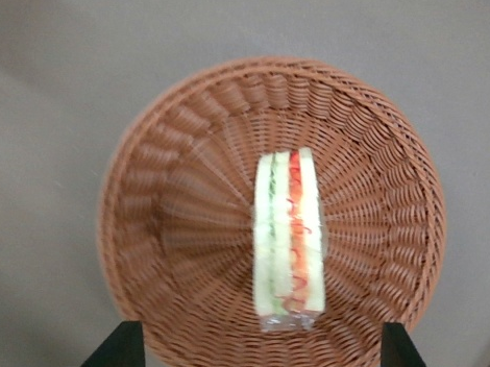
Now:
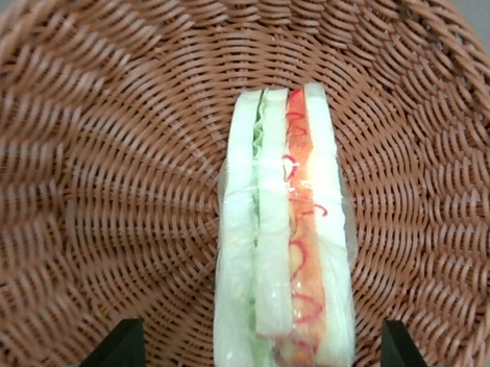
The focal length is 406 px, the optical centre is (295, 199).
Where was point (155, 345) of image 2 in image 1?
[221, 312]
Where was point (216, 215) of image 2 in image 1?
[251, 232]
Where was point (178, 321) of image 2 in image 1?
[233, 297]
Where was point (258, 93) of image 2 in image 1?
[271, 156]
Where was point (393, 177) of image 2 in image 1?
[362, 199]
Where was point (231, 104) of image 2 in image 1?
[256, 163]
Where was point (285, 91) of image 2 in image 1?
[288, 153]
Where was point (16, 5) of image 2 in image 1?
[135, 125]
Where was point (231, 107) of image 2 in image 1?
[256, 165]
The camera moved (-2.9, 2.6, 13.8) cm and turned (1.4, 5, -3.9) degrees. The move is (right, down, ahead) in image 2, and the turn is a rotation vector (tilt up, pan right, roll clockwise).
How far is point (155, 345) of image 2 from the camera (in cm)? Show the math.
Same point in image 1: (221, 312)
Lens distortion: small
Without the rotation = (221, 312) rotated by (-1.4, -5, 3.9) degrees = (175, 319)
Parallax in y = 319 − 345 = -26 px
Pixels from centre = 319 − 199 = 120 px
Depth = (focal length × move down − pixels from centre × move ahead) ÷ parallax = (406 × 2.6 − 120 × 13.8) ÷ (-26) = (1055.6 − 1656) ÷ (-26) = -600.4 ÷ (-26) = 23.1 cm
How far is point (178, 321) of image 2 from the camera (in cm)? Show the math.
Same point in image 1: (233, 297)
Lens distortion: small
Without the rotation = (233, 297) rotated by (-1.4, -5, 3.9) degrees = (189, 304)
Parallax in y = 304 − 321 = -17 px
Pixels from centre = 304 − 199 = 105 px
Depth = (focal length × move down − pixels from centre × move ahead) ÷ parallax = (406 × 2.6 − 105 × 13.8) ÷ (-17) = (1055.6 − 1449) ÷ (-17) = -393.4 ÷ (-17) = 23.1 cm
